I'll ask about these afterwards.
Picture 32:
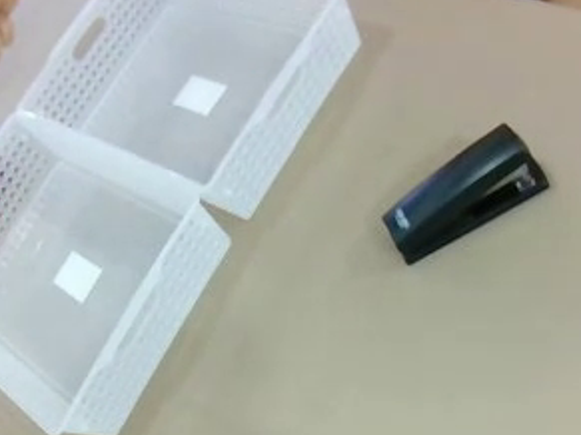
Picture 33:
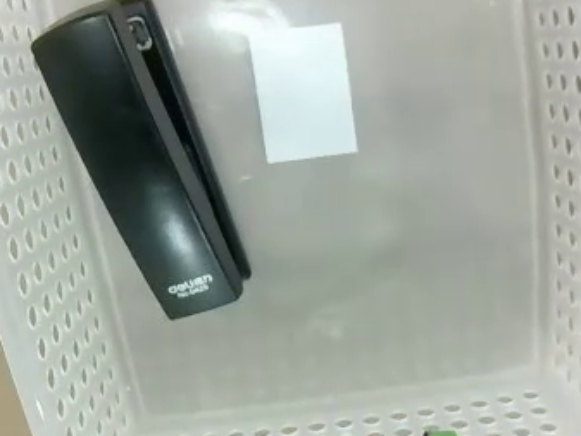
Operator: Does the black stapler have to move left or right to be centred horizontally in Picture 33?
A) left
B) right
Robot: B
